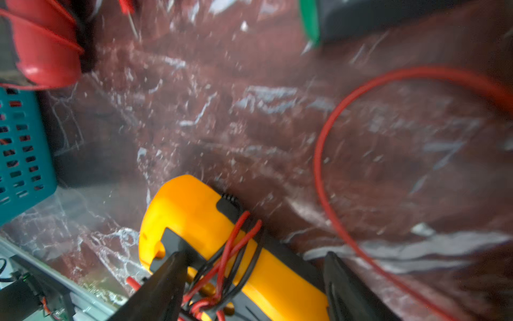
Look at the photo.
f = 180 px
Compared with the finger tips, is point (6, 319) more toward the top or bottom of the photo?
Point (6, 319) is nearer the bottom of the photo than the finger tips.
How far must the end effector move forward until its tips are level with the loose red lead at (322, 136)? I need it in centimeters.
Still 2.6 centimeters.
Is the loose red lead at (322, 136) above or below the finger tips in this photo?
The loose red lead at (322, 136) appears above the finger tips in the photo.
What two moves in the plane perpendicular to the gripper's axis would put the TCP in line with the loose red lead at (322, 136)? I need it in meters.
It's 0.036 meters right and 0.055 meters up.
